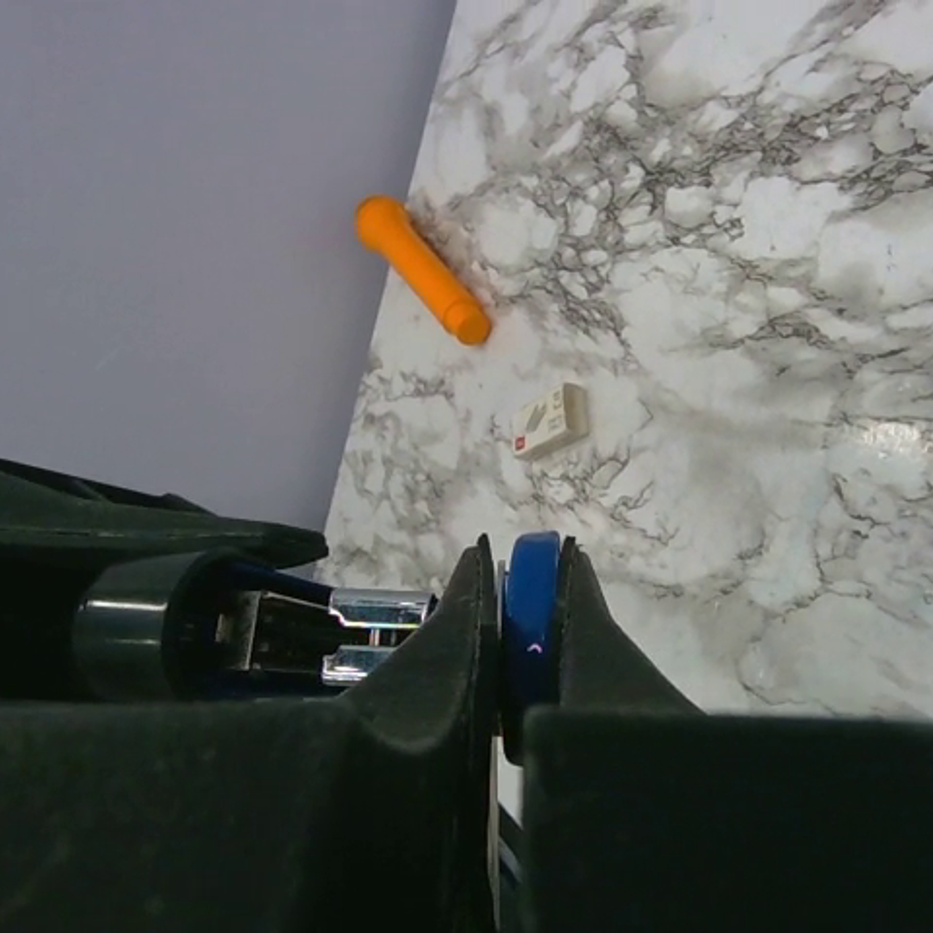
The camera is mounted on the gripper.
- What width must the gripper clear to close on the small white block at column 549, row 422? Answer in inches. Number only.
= 1.3
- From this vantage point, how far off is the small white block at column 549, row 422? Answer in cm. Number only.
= 45.6
